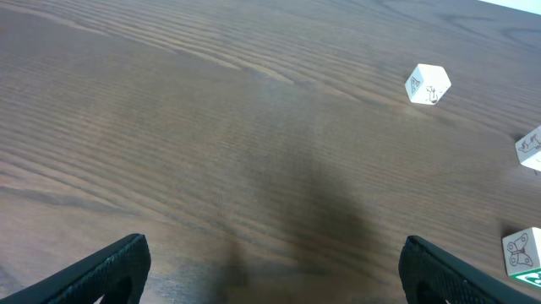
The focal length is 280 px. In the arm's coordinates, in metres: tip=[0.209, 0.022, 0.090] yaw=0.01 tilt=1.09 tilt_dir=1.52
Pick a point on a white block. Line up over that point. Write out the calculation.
White block: pixel (528, 144)
Where the gripper would land: (250, 295)
Offset right in the image ≈ 0.266 m
Offset up in the image ≈ 0.137 m
Image right, in the arm's axes = (cos(yaw), sin(yaw)) = (cos(0.01), sin(0.01)) = (1.000, 0.010)
Image up, in the arm's axes = (-sin(yaw), cos(yaw)) = (-0.010, 1.000)
Move = offset right × image right + offset up × image up = 0.266 × (1.000, 0.010) + 0.137 × (-0.010, 1.000) = (0.265, 0.140) m
New position = tip + move = (0.209, 0.022) + (0.265, 0.140) = (0.474, 0.162) m
Distance to move = √(0.265² + 0.140²) = 0.300 m
Lined up before moving (within 0.02 m)? 0.300 ≥ 0.02, so no
